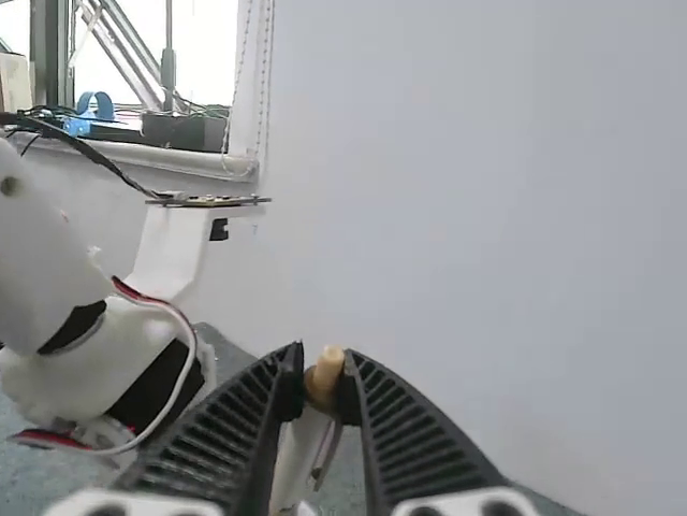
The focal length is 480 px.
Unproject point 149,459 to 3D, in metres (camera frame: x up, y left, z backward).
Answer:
(-0.034, 0.034, -0.082)

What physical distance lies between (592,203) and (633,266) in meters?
0.06

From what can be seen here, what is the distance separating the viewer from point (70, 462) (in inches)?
16.11

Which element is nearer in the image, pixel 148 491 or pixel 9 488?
pixel 148 491

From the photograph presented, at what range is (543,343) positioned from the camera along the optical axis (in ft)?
1.38

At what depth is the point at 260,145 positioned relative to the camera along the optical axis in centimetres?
61.9

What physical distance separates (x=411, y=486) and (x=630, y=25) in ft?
1.31

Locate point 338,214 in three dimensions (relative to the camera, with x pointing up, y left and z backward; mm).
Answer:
(49, 16, -540)

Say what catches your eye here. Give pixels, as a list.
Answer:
- pencil [324, 364]

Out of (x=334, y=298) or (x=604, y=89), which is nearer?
(x=604, y=89)

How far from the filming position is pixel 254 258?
2.076 ft

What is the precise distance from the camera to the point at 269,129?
605 millimetres

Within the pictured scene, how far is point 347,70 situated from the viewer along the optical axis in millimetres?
531

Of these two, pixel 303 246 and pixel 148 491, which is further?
pixel 303 246

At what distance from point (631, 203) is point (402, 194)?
20.4cm

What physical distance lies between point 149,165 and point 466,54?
1.751 ft

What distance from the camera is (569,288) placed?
15.75 inches

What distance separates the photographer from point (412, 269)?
0.49 meters
